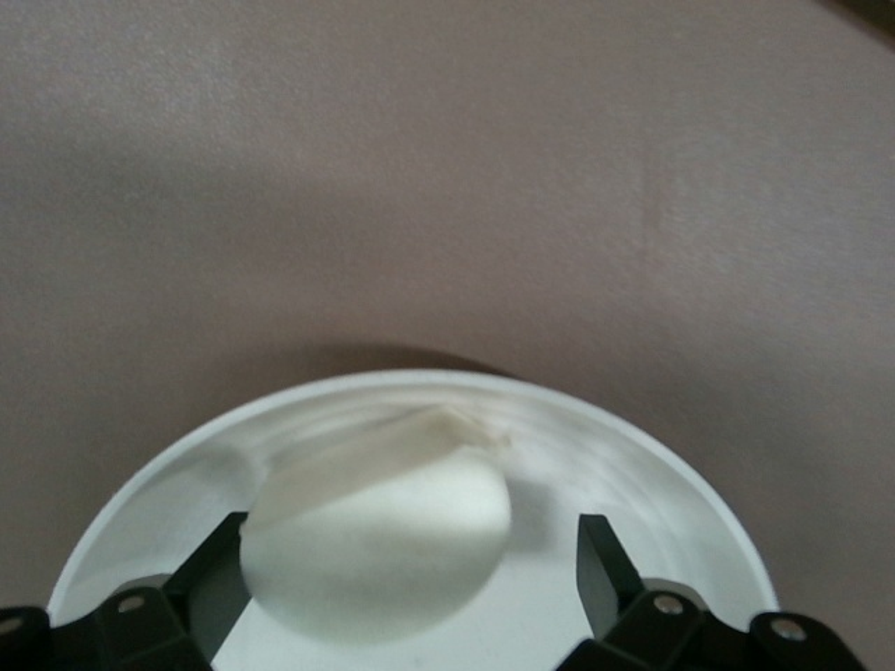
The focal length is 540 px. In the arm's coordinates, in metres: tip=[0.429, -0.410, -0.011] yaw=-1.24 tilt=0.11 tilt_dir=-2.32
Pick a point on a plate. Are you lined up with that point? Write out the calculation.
Plate: pixel (421, 411)
Going straight down, the gripper lands at: (417, 546)
Gap right in the image ~ 0.003 m
Gap up in the image ~ 0.046 m
Image right, in the arm's axes = (cos(yaw), sin(yaw)) = (cos(-1.24), sin(-1.24)) = (0.325, -0.946)
Image up, in the arm's axes = (-sin(yaw), cos(yaw)) = (0.946, 0.325)
Move = gap right * image right + gap up * image up = 0.003 * (0.325, -0.946) + 0.046 * (0.946, 0.325) = (0.044, 0.012) m
Goal = tip + move = (0.429, -0.410) + (0.044, 0.012) = (0.473, -0.398) m
Distance to move = sqrt(0.044**2 + 0.012**2) = 0.046 m
Lined up (within 0.02 m)? 0.046 >= 0.02, so no
